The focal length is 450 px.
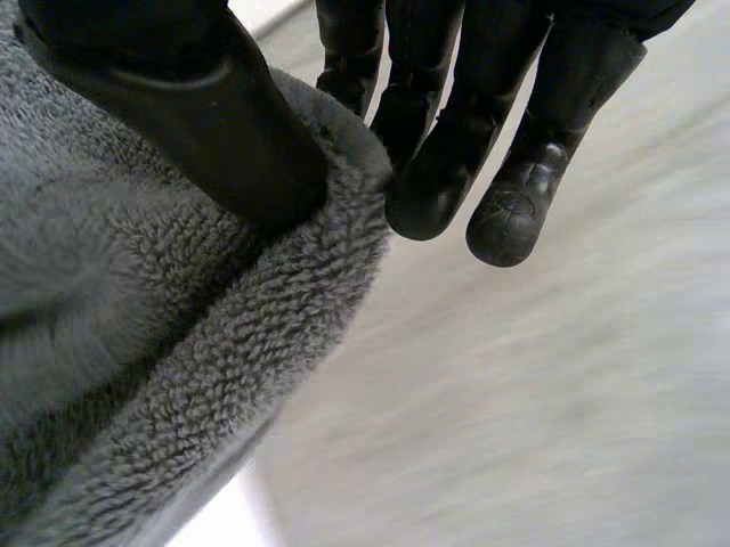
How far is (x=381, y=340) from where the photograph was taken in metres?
0.56

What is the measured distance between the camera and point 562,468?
0.46 metres

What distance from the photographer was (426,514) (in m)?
0.49

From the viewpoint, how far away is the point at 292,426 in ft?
1.85

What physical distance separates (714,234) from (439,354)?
329 millimetres

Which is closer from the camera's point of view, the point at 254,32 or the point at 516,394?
the point at 516,394

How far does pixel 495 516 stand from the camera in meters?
0.47

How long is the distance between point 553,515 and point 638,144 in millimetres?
437

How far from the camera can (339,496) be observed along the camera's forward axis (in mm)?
521

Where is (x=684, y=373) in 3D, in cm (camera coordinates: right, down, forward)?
(33.3, 10.7, 45.7)

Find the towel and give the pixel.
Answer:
(149, 343)

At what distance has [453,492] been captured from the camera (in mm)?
488

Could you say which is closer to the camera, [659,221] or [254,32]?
[659,221]

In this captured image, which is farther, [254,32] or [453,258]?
[254,32]

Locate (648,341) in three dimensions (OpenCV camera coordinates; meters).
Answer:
(0.307, 0.077, 0.476)

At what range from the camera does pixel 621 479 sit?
0.45 metres

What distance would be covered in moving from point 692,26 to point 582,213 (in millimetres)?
288

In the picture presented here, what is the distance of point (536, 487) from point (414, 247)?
30.6 cm
